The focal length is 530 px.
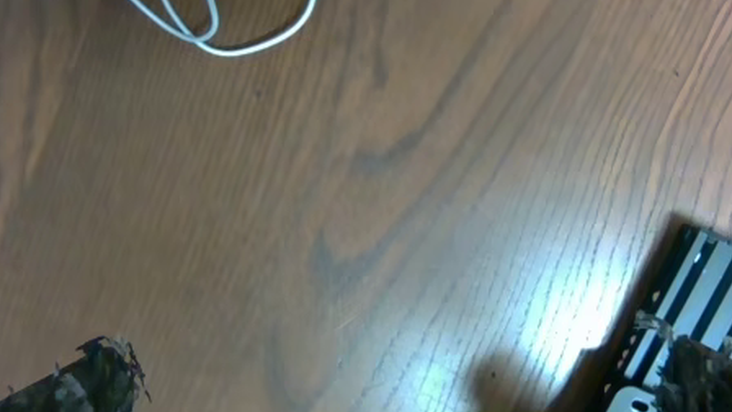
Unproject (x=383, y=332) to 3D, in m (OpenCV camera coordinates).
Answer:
(0.011, 0.082, 0.342)

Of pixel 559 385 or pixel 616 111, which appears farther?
pixel 559 385

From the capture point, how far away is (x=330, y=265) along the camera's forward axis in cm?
33.9

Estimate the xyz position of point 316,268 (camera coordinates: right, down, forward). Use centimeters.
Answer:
(-3.1, 4.0, 33.9)

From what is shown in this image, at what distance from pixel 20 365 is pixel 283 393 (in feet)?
0.573

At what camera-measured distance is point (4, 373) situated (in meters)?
0.356

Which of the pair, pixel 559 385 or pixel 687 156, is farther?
pixel 559 385

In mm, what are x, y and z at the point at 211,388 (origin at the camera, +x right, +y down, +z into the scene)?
(-101, 120, 352)

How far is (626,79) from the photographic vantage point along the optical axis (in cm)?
31.7

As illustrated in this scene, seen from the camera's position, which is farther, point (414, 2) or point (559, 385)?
point (559, 385)

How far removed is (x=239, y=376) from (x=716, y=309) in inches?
11.79

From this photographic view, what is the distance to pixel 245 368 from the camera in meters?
0.349

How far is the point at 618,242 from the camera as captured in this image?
329 millimetres

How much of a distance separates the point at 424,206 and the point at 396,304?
0.215 ft

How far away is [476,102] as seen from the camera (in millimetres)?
323

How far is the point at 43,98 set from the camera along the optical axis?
33.4 centimetres

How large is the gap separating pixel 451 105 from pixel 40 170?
262mm

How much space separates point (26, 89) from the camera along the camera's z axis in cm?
33.4

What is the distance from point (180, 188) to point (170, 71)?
0.238 ft

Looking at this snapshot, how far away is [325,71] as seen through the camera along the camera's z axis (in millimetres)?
324

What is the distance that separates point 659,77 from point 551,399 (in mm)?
215
